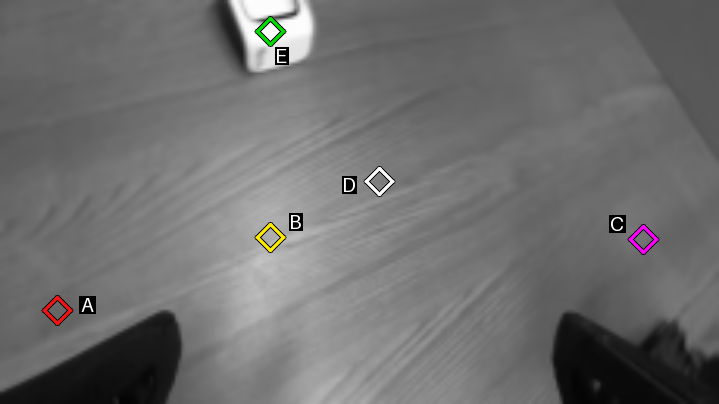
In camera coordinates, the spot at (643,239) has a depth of 62.1 centimetres.
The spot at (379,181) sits 48.4 centimetres from the camera.
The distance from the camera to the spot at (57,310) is 33.4 centimetres.
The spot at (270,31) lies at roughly 42.6 centimetres from the camera.
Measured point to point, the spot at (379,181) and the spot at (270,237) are 16.0 centimetres apart.
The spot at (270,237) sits 41.7 centimetres from the camera.
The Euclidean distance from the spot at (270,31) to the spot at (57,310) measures 35.9 centimetres.
